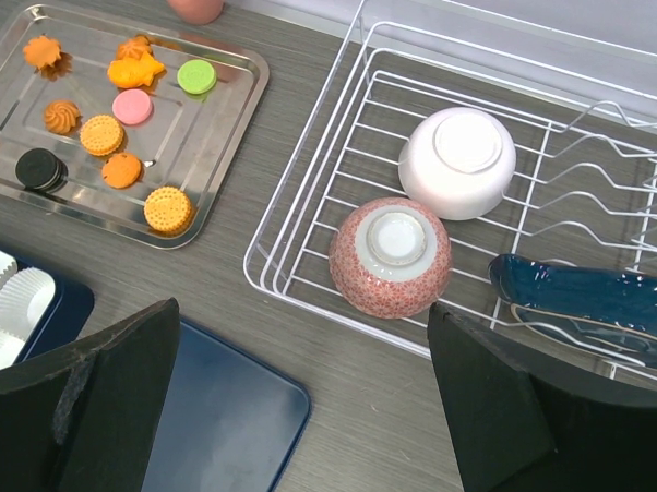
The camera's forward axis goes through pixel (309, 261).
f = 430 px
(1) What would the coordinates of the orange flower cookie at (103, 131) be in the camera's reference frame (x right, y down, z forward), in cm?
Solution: [-23.1, -14.5, 47.5]
